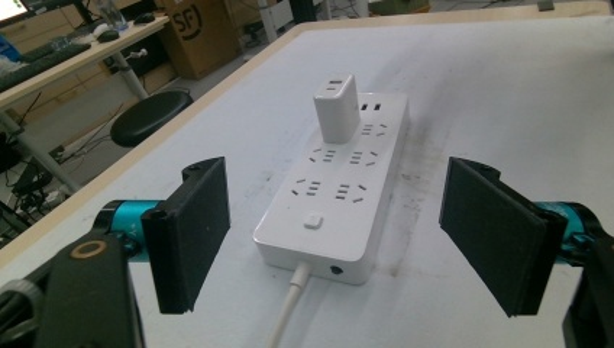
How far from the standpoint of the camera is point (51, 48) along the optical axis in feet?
4.464

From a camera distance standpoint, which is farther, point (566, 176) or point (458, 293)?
point (566, 176)

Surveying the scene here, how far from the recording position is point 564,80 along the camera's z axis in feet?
1.119

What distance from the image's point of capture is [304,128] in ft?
1.267

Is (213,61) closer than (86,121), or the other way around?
(86,121)

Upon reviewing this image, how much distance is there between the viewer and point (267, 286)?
234 mm

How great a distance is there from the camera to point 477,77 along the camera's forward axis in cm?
38.3

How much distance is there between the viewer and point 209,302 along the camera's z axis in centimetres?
23.4

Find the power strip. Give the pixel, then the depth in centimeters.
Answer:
(336, 196), 24.5 centimeters

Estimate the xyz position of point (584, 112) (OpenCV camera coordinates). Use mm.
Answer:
(266, -58, 296)

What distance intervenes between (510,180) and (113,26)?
66.33 inches

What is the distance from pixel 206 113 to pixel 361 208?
33.7 centimetres

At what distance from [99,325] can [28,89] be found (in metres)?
1.411

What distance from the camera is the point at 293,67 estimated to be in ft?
1.780

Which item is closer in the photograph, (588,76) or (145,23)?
(588,76)

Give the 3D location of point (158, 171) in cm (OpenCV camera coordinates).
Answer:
(-18.3, -0.2, 38.9)

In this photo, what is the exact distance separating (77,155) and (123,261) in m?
2.407

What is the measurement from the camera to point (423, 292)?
0.666ft
